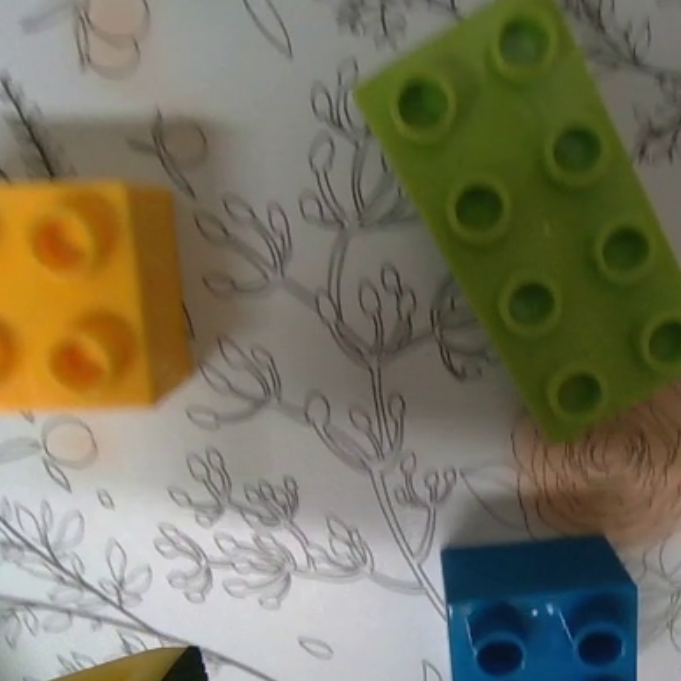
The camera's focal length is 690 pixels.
1. If the small blue brick seen at (543, 613) and the orange brick seen at (43, 285) swapped places, which one would move leftward in the picture, the small blue brick seen at (543, 613) or the orange brick seen at (43, 285)?
the small blue brick
2. If the goal is to get the orange brick seen at (43, 285) nearer the photo's vertical midline, should I tap its right or left side?
left
